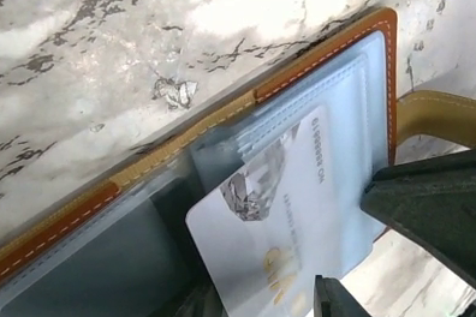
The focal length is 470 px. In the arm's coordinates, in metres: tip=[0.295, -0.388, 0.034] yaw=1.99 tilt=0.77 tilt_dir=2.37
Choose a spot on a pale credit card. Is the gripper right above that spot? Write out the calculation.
Pale credit card: at (265, 231)
Going straight down, the gripper lands at: (257, 281)
Offset right in the image ≈ 0.004 m
Offset up in the image ≈ 0.018 m
Image right, in the arm's axes = (cos(yaw), sin(yaw)) = (cos(1.99), sin(1.99)) = (-0.407, 0.913)
Image up, in the arm's axes = (-sin(yaw), cos(yaw)) = (-0.913, -0.407)
Move = offset right × image right + offset up × image up = 0.004 × (-0.407, 0.913) + 0.018 × (-0.913, -0.407) = (-0.018, -0.004) m
Goal = tip + move = (0.295, -0.388) + (-0.018, -0.004) = (0.277, -0.392) m
Distance to move = √((-0.018)² + (-0.004)²) = 0.018 m
Lined up (within 0.02 m)? 0.018 < 0.02, so yes
